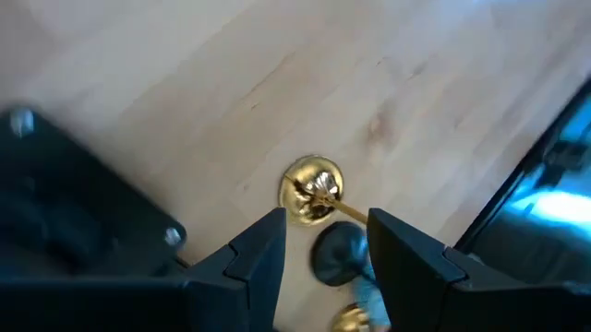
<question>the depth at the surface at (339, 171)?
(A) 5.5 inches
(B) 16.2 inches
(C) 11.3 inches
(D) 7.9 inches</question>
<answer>C</answer>
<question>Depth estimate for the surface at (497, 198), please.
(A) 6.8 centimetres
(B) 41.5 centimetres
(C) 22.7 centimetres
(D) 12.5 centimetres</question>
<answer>B</answer>
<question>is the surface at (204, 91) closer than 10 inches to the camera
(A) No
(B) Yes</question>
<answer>B</answer>
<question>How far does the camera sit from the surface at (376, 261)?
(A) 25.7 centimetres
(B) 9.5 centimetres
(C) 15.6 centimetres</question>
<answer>B</answer>
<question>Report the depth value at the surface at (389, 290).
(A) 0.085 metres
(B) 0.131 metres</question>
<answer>A</answer>
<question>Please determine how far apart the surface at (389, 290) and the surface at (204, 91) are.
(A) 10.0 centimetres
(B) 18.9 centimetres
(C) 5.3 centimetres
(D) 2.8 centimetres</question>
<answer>B</answer>
